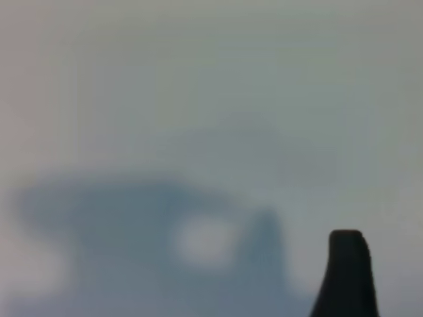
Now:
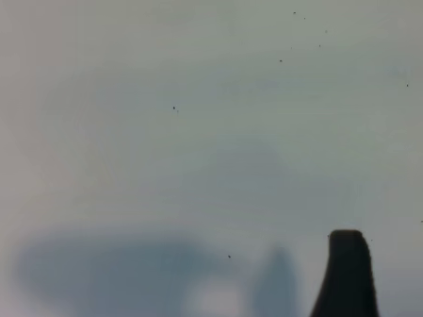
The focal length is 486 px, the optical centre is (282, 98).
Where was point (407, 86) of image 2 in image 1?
[418, 91]
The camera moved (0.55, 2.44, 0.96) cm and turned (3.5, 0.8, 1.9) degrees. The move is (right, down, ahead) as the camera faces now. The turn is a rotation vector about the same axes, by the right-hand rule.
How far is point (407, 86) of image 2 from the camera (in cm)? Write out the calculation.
Same point in image 1: (418, 91)
Lens distortion: small
With the camera's turn undone = (418, 91) rotated by (-3.5, -0.8, -1.9) degrees = (411, 116)
Disparity in y = 116 - 86 = 30 px
Pixels from centre = 116 - 98 = 18 px
Depth = (focal length * move down - pixels from centre * move ahead) / disparity = (486 * 2.44 - 18 * 0.96) / 30 = (1185.84 - 17.28) / 30 = 1168.56 / 30 = 39.0 cm
